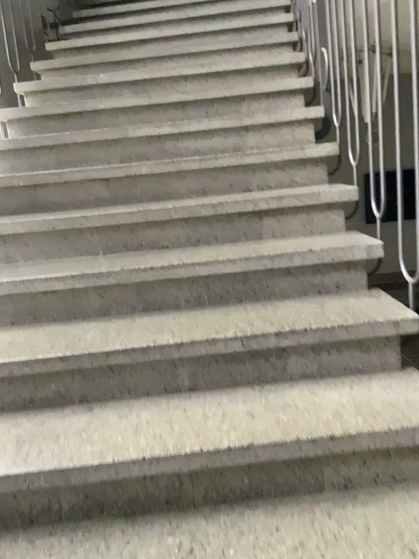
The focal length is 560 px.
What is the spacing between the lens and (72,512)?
4.26 ft

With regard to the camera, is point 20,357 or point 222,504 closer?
point 222,504

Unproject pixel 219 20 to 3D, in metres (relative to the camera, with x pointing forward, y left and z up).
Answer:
(3.80, -0.07, 1.75)

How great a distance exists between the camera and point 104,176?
7.80 feet

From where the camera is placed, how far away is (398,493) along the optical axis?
1284 mm

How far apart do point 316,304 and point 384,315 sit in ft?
0.72

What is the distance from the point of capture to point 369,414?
1351 millimetres

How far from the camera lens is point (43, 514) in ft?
4.24

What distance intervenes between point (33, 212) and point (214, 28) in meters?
2.12

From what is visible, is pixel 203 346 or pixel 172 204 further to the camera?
pixel 172 204

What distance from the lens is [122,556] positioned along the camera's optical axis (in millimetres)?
1176

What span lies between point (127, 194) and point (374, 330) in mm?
1209

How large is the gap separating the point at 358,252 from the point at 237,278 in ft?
1.31

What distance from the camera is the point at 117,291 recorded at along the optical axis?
71.4 inches

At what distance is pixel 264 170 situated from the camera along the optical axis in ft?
7.69

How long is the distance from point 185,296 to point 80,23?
3.08 metres

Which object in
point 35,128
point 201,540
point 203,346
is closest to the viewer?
point 201,540

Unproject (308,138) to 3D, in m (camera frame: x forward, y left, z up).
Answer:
(2.57, -0.46, 0.64)

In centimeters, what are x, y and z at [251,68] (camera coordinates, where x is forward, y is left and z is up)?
(319, -24, 120)

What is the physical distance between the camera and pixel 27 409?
158cm

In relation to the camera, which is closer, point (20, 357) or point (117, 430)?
point (117, 430)

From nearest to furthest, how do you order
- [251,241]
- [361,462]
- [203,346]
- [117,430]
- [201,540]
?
1. [201,540]
2. [361,462]
3. [117,430]
4. [203,346]
5. [251,241]

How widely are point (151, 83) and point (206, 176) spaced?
43.4 inches
